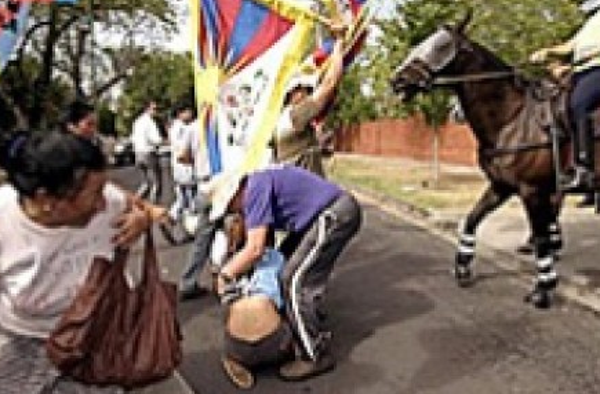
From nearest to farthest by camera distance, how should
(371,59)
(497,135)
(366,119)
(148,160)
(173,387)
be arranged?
1. (173,387)
2. (497,135)
3. (148,160)
4. (371,59)
5. (366,119)

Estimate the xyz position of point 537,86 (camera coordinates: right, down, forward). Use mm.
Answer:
(2065, -964, 6987)

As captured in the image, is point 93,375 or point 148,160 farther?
point 148,160

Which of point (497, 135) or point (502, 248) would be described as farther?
point (502, 248)

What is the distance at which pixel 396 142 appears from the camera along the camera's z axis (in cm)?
3438

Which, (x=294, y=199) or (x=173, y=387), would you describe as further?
(x=294, y=199)

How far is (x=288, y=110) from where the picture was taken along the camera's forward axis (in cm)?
601

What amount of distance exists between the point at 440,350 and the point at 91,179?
341cm

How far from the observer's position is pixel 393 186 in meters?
19.1

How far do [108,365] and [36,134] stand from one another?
0.90 metres

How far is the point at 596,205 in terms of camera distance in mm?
11992

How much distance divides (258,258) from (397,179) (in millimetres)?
17390

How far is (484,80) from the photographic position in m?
6.93

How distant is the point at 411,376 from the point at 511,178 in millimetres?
2530

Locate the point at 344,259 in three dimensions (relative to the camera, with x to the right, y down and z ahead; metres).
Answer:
(0.51, 0.73, 9.12)

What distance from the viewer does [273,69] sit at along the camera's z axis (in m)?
5.70

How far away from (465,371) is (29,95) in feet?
127

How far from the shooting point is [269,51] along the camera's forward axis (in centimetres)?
577

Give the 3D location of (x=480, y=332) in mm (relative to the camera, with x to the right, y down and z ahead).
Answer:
(1359, 1023, 5938)

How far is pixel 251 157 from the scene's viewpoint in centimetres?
538

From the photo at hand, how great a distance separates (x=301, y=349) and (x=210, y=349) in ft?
3.01

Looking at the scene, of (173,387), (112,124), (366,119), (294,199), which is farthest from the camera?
(112,124)

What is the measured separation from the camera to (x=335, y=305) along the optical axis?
6842 mm
